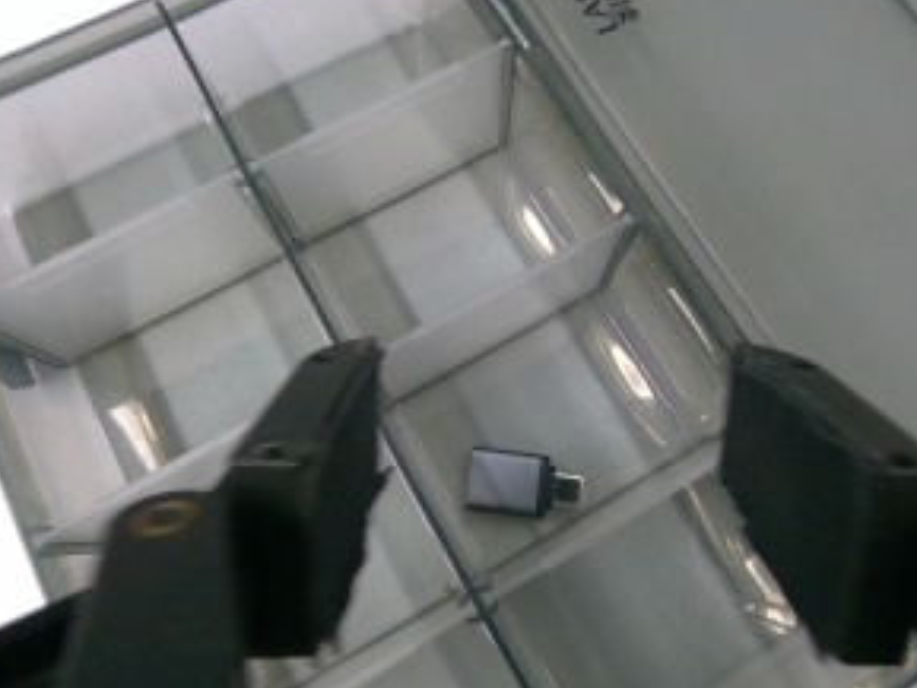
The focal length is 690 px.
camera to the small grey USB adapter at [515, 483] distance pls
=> Along the camera's viewing axis, the small grey USB adapter at [515, 483] is 158 mm out.
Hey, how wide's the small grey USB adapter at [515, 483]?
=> The estimated width of the small grey USB adapter at [515, 483] is 14 mm.
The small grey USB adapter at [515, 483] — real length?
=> Along its longest axis, the small grey USB adapter at [515, 483] measures 28 mm.
